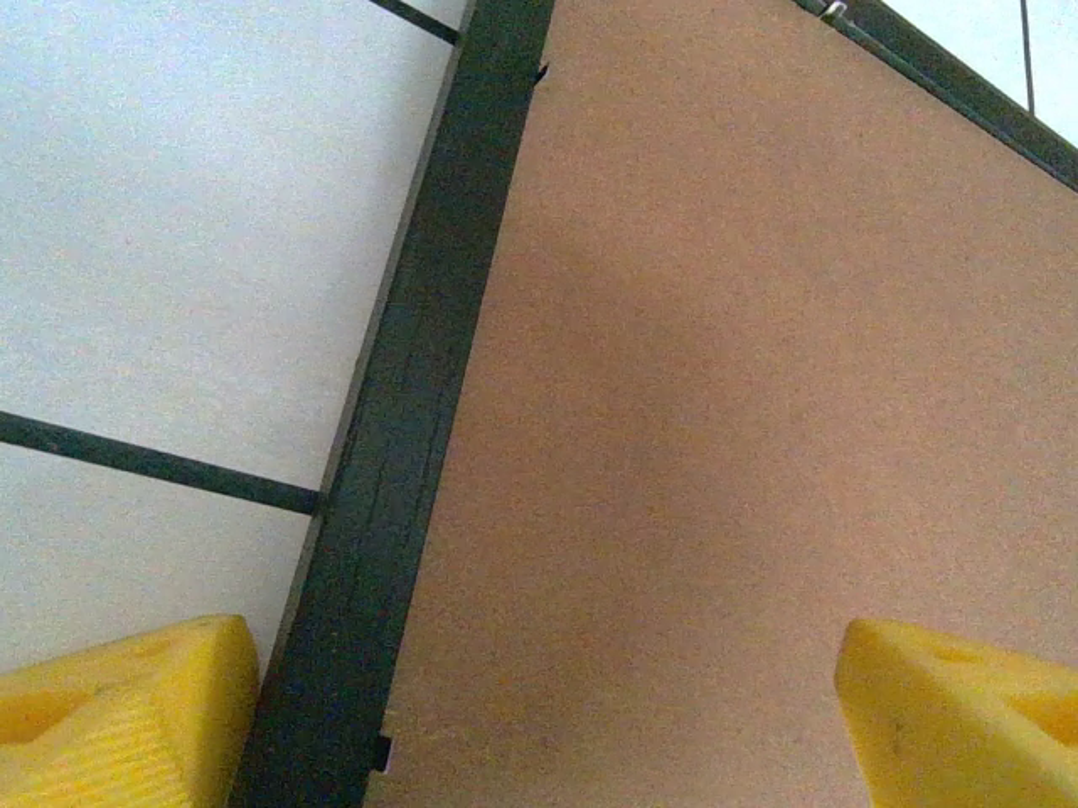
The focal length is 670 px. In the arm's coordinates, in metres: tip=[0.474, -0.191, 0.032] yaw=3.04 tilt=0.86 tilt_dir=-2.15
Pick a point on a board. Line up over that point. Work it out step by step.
Board: at (725, 421)
Going straight down, the gripper lands at: (476, 640)
Offset right in the picture ≈ 0.059 m
Offset up in the picture ≈ 0.046 m
Picture right, in the arm's axes = (cos(yaw), sin(yaw)) = (cos(3.04), sin(3.04)) = (-0.995, 0.101)
Picture up, in the arm's axes = (-sin(yaw), cos(yaw)) = (-0.101, -0.995)
Move = offset right × picture right + offset up × picture up = 0.059 × (-0.995, 0.101) + 0.046 × (-0.101, -0.995) = (-0.063, -0.040) m
Target = tip + move = (0.474, -0.191) + (-0.063, -0.040) = (0.411, -0.231) m
Length of the move = √((-0.063)² + (-0.040)²) = 0.075 m
Lined up before the move (within 0.02 m)? 0.075 ≥ 0.02, so no
